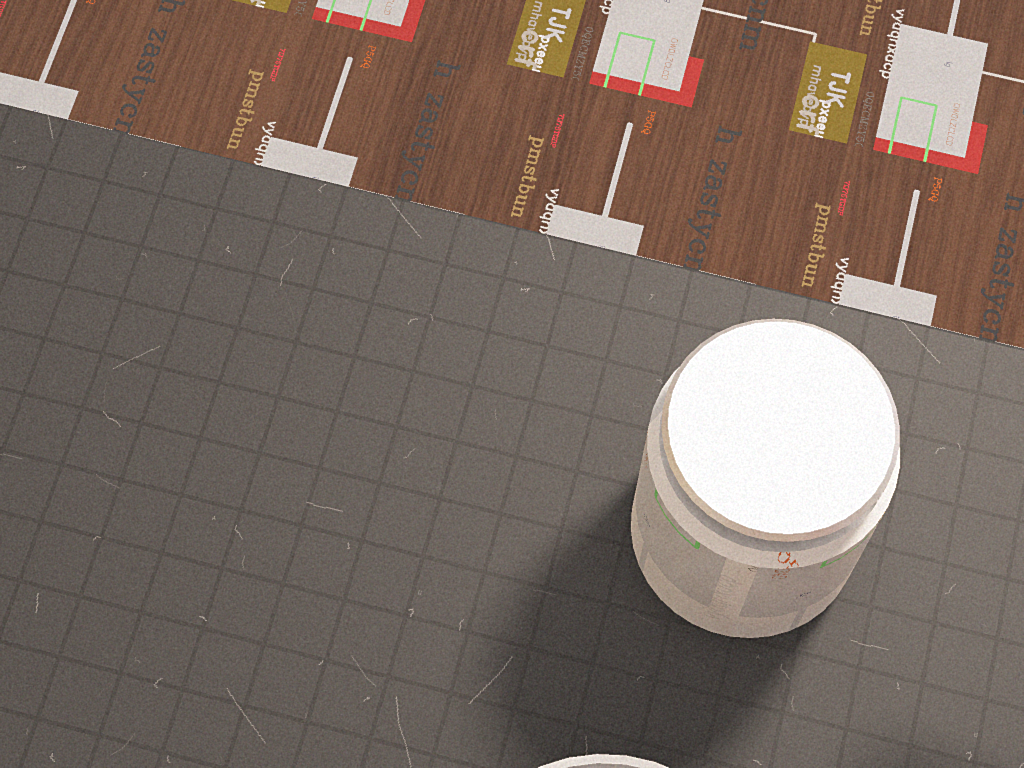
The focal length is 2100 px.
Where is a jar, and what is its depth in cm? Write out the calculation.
Location: (763, 477)
Edge pixels: (643, 454), (888, 503)
Size in pixels = sqrt((888 - 643)**2 + (503 - 454)**2) = 250 px
True size ~ 8.0 cm
Depth = focal length * true size / size in pixels = 2100 * 8.0 / 250 = 67.2 cm
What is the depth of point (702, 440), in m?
0.663
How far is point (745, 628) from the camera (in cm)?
73.5
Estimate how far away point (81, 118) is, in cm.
171.9
